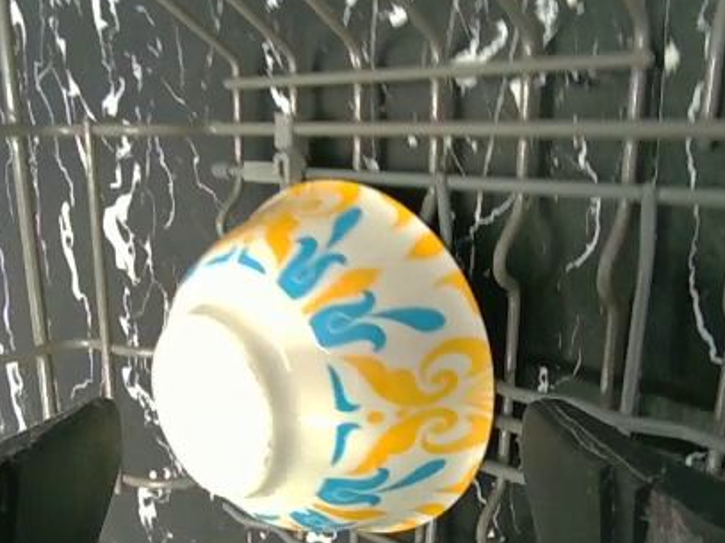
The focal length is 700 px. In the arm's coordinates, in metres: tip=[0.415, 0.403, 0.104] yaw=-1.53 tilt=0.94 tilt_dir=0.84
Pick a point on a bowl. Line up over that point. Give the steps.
Bowl: at (325, 360)
Where the gripper would land: (484, 348)
Offset right in the image ≈ -0.024 m
Offset up in the image ≈ 0.000 m
Image right, in the arm's axes = (cos(yaw), sin(yaw)) = (cos(-1.53), sin(-1.53)) = (0.041, -0.999)
Image up, in the arm's axes = (-sin(yaw), cos(yaw)) = (0.999, 0.041)
Move = offset right × image right + offset up × image up = -0.024 × (0.041, -0.999) + 0.000 × (0.999, 0.041) = (-0.001, 0.024) m
New position = tip + move = (0.415, 0.403) + (-0.001, 0.024) = (0.414, 0.427) m
Length of the move = √((-0.001)² + 0.024²) = 0.024 m
Lined up already (within 0.02 m)? 0.024 ≥ 0.02, so no
